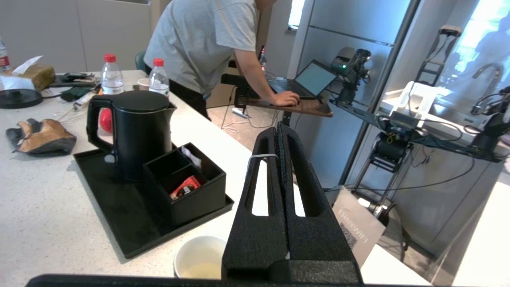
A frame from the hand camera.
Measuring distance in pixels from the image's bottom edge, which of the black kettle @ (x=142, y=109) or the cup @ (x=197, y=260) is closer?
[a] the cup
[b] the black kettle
a
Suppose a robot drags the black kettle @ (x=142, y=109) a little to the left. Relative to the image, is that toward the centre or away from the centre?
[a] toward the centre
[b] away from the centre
b
